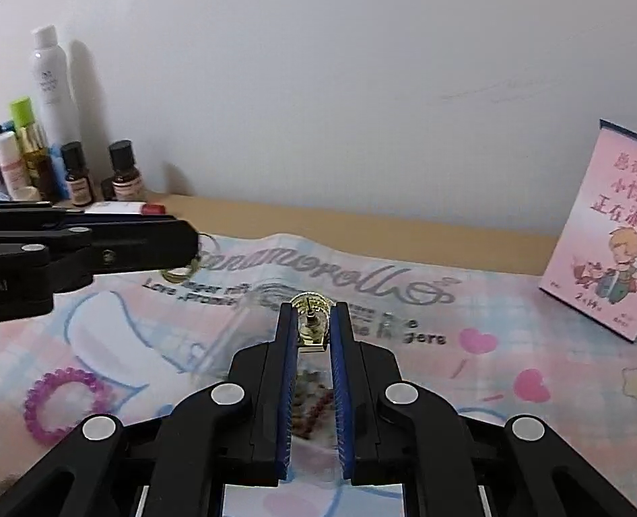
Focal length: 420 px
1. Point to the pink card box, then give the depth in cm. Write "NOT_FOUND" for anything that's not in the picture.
623,227, 26.3 cm
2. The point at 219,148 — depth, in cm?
47.5 cm
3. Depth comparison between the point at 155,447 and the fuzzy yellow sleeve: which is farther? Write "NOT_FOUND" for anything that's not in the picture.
NOT_FOUND
